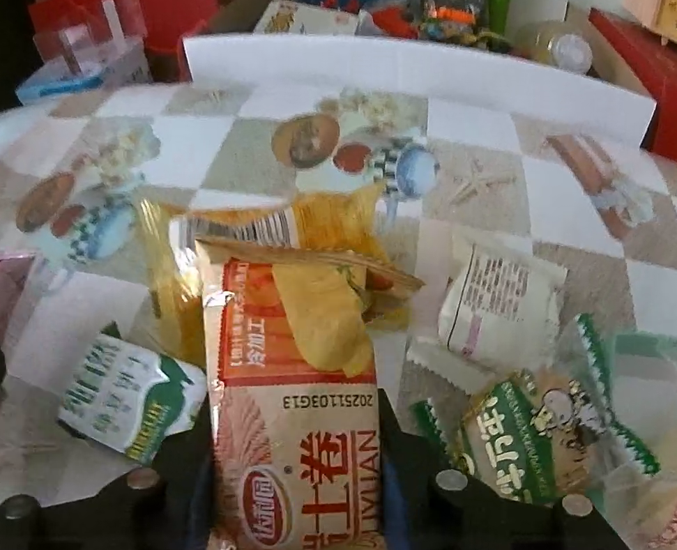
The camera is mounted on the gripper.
Question: what is distance of the point at (163, 44) to the camera
Answer: 429 millimeters

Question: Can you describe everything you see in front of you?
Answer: Several wrapped snacks lie on a table covered with a checked cloth printed with food and starfish pictures. A tan and red packet with Chinese writing is right in front of my black gripper, with a yellow packet behind it and white and green ones to the sides. A long white panel stands along the far edge, with assorted boxes and other items beyond it.

Question: Looking from the camera, how much further away is the white board @ (415, 72) than the point at (396, 469)?
Answer: 221 millimeters

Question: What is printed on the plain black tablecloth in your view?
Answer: The tablecloth isn't plain black; it has pale checks with pictures of food and starfish.

Question: Where along the depth axis is the green-edged packet @ (527, 435), counting from the camera?
Answer: 117 millimeters

Question: which of the point at (527, 162) and the point @ (291, 422) does the camera see from farther away
Answer: the point at (527, 162)

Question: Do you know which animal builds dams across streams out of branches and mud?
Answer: Beavers build dams out of branches and mud.

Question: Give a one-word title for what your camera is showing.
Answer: Snacks

